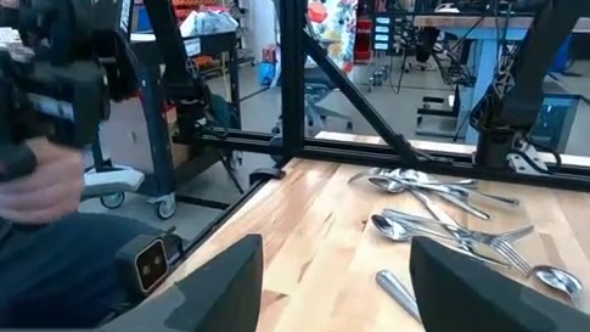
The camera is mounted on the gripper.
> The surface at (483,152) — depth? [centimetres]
65.7
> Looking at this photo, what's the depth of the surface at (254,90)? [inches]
160.2
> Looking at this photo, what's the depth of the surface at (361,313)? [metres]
0.372
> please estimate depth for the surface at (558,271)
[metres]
0.422
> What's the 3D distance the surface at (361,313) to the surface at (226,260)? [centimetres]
32.2
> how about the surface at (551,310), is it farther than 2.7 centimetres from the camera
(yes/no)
Yes.
